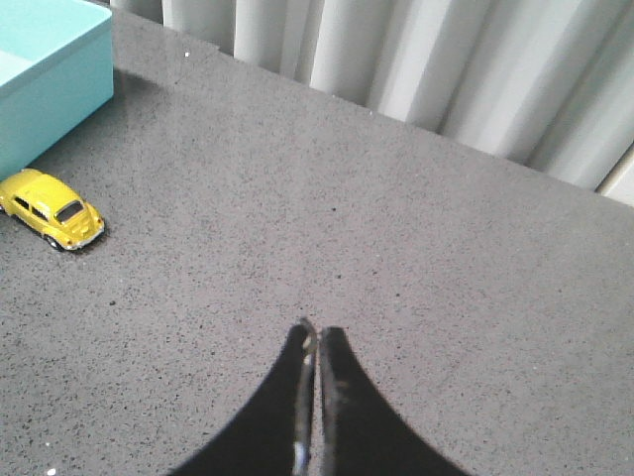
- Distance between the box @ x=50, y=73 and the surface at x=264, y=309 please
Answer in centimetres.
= 30.6
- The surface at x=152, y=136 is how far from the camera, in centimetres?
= 56.1
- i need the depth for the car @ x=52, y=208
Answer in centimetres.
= 42.5
